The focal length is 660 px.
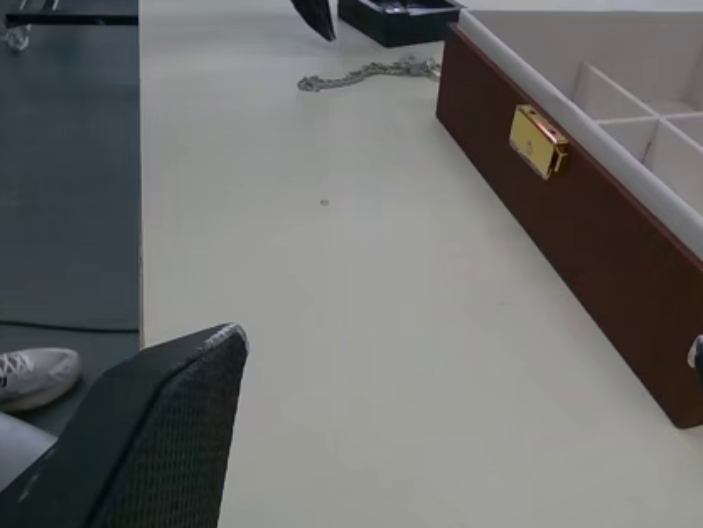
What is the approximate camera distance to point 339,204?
0.938ft

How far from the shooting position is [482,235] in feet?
0.895

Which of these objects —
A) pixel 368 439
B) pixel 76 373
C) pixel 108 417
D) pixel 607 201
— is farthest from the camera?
pixel 76 373

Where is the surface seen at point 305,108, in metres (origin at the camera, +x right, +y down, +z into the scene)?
(-0.024, -0.082, 0.361)

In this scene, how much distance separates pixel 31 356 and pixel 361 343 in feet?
3.607

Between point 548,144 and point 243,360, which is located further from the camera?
point 548,144

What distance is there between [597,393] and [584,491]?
0.128 ft

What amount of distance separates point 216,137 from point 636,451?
9.39 inches

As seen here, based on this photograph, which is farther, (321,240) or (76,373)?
(76,373)

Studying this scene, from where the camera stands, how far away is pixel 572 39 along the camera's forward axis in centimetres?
34.5

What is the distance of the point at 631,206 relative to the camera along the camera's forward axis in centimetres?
20.4

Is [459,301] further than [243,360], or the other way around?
[459,301]

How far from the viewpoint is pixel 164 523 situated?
0.071 meters

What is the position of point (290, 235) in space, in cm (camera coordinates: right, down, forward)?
(-2.4, -1.1, 26.7)

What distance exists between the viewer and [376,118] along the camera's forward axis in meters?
0.356

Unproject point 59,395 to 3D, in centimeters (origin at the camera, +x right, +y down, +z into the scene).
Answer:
(-50.9, 23.3, 119.2)

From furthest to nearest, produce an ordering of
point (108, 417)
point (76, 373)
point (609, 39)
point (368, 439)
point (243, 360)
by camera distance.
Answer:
1. point (76, 373)
2. point (609, 39)
3. point (368, 439)
4. point (243, 360)
5. point (108, 417)

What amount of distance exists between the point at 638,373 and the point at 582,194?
0.066 m

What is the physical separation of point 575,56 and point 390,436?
25.5cm

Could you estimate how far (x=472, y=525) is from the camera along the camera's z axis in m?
0.165

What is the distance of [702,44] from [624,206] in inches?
8.71

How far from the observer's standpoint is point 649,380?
0.202 meters

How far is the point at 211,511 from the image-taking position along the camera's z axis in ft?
0.283
